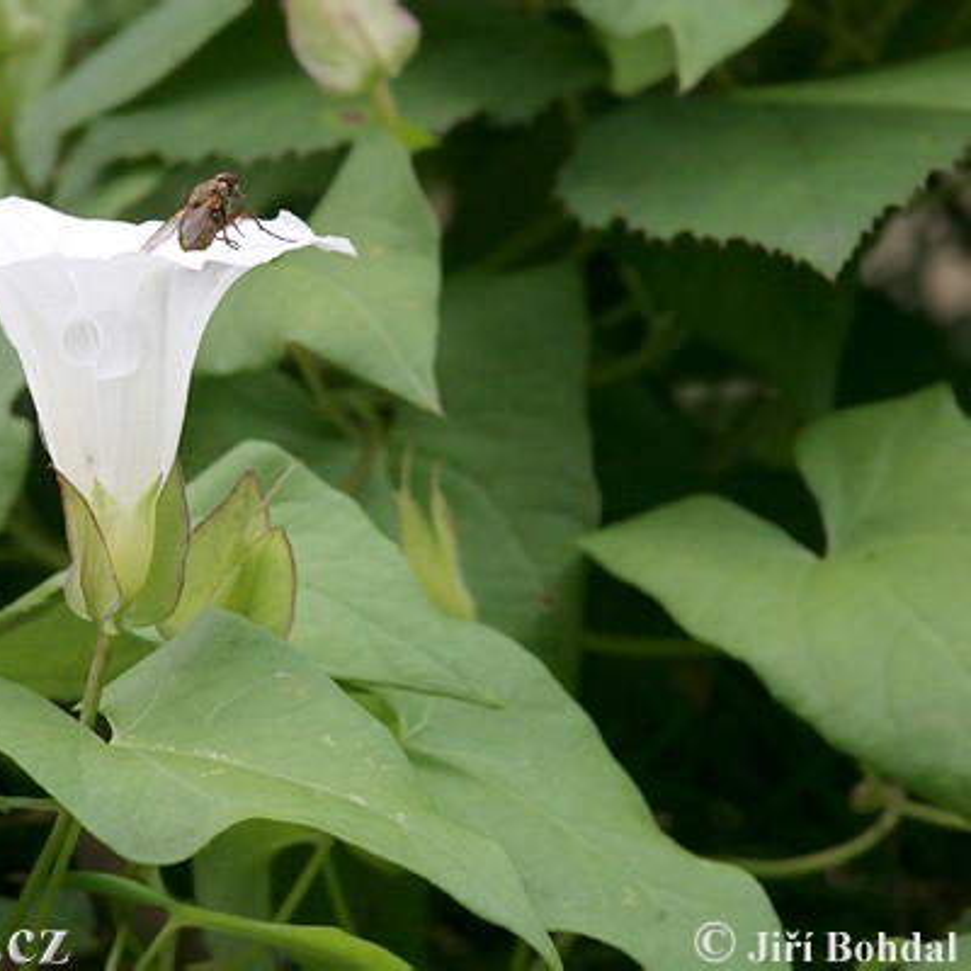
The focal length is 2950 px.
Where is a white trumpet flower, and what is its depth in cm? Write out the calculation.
Position in the image: (103, 338)
Edges: (35, 202), (146, 571)
Span in pixels = sqrt((146 - 35)^2 + (571 - 202)^2) = 385 px
Physical span: about 5.0 cm
Distance from the camera = focal length * physical span / span in pixels = 2950 * 5.0 / 385 = 38.3 cm
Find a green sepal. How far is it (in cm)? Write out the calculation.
Position in the image: (163, 554)
Edges: (151, 625), (180, 467)
Span in pixels = sqrt((180 - 151)^2 + (625 - 467)^2) = 161 px
Physical span: about 2.1 cm
Distance from the camera = focal length * physical span / span in pixels = 2950 * 2.1 / 161 = 38.5 cm
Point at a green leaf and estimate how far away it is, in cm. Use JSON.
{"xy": [231, 761], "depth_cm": 37.5}
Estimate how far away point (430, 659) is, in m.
0.41
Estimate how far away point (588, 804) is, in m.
0.42
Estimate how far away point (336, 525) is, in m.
0.44
